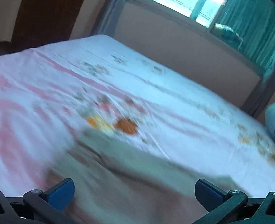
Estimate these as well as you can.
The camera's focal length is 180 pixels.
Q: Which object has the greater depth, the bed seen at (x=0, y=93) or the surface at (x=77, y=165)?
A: bed seen at (x=0, y=93)
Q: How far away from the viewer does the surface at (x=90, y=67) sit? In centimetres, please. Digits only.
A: 60.0
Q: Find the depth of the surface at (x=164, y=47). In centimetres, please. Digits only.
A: 163.0
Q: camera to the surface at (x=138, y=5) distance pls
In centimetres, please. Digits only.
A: 152.0
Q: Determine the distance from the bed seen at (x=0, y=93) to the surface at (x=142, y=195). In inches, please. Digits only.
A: 12.5
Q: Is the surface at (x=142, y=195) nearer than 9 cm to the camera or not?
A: nope
